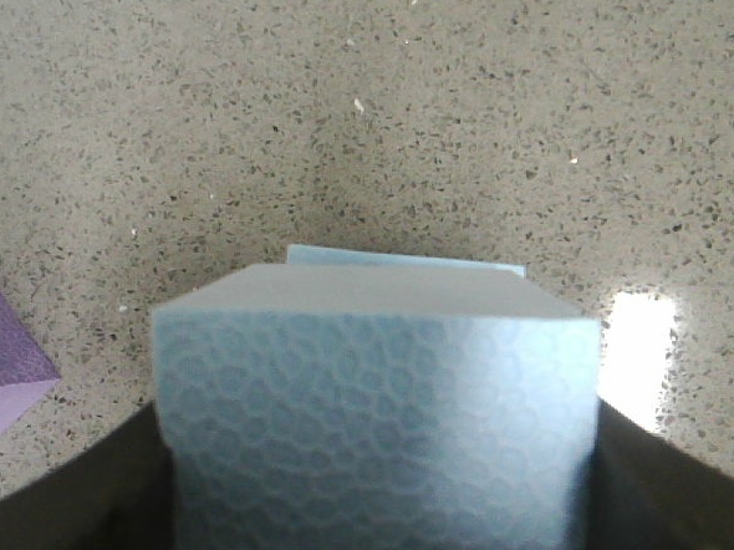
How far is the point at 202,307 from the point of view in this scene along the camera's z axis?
3.23 inches

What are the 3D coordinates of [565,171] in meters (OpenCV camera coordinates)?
(0.068, -0.036, 0.208)

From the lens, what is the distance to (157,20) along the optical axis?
23.7 centimetres

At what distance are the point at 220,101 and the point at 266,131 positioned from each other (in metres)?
0.022

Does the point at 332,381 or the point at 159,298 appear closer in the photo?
the point at 332,381

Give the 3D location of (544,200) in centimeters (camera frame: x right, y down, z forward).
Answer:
(6.1, -2.5, 20.8)

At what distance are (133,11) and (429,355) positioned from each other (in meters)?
0.219

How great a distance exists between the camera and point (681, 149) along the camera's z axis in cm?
20.4

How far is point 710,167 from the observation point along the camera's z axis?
202 millimetres

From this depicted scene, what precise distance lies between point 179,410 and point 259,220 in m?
0.145

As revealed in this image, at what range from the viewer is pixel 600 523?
0.083 metres

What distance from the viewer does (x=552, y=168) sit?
0.209m

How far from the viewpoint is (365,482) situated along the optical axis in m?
0.083

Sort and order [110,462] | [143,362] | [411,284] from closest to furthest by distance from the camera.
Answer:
[110,462] < [411,284] < [143,362]

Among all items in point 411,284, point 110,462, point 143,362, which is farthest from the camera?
point 143,362

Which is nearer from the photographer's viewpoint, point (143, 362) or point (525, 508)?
point (525, 508)

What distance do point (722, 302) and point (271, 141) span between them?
0.535 feet

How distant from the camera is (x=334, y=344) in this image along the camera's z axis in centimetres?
8.1

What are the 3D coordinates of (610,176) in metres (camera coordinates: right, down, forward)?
(0.082, -0.034, 0.206)

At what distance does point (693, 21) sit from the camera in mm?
207

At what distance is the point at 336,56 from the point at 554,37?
0.257ft

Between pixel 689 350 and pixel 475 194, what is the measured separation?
85 millimetres

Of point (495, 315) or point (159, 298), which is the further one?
point (159, 298)
